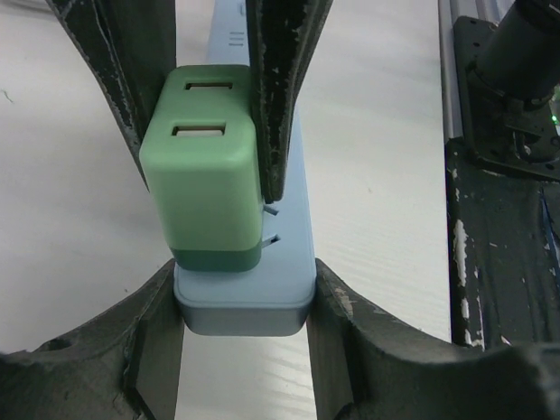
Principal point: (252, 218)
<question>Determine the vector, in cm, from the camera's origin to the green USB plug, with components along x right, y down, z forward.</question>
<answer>(-1.2, -1.7, 8.6)</answer>
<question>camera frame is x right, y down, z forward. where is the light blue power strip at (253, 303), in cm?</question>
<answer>(0.0, 2.4, 11.3)</answer>
